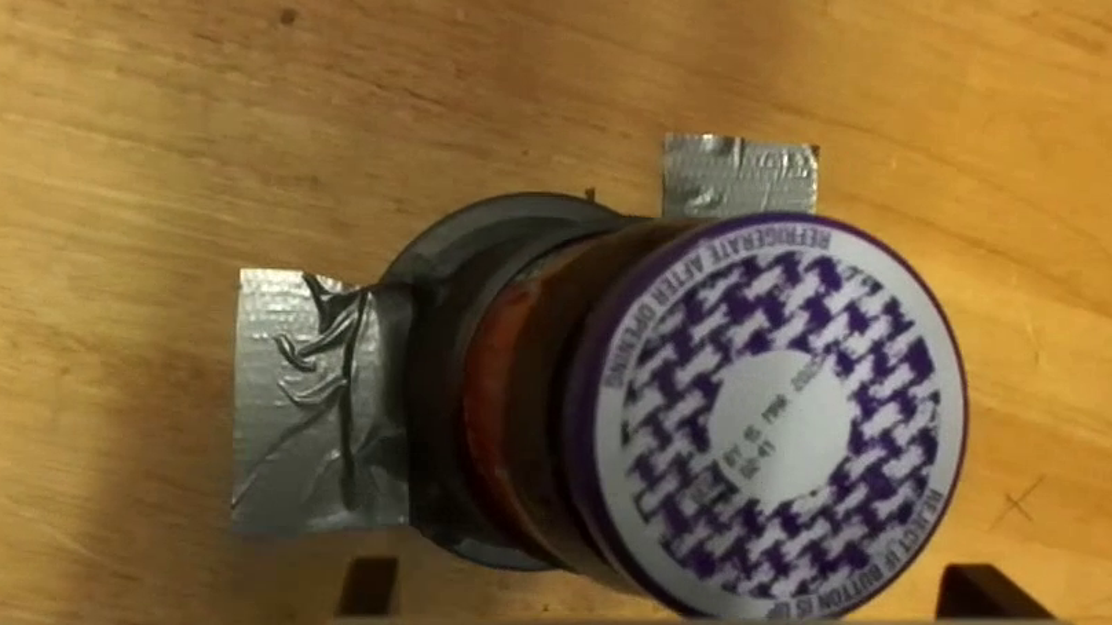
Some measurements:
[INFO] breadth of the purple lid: 61 millimeters
